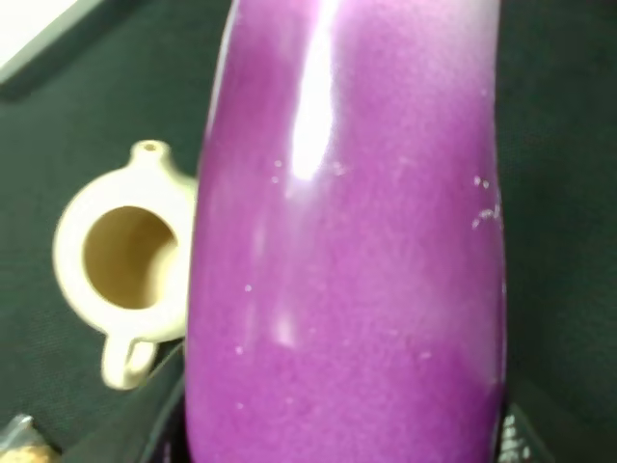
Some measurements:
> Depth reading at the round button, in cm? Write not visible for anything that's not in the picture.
not visible
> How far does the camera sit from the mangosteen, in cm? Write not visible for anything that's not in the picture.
not visible
> Depth comparison between the surface at x=328, y=400 and the surface at x=563, y=94: which is farther?
The surface at x=563, y=94
> Locate a cream teapot and estimate the distance from the camera (cm). Write not visible for anything that's not in the picture.
x=120, y=257, 28.9 centimeters
> Find a toy eggplant and give the pixel. Write not visible for anything that's not in the picture.
x=347, y=270
> From the camera, how far is the surface at x=506, y=108, in cm?
31.1 centimeters
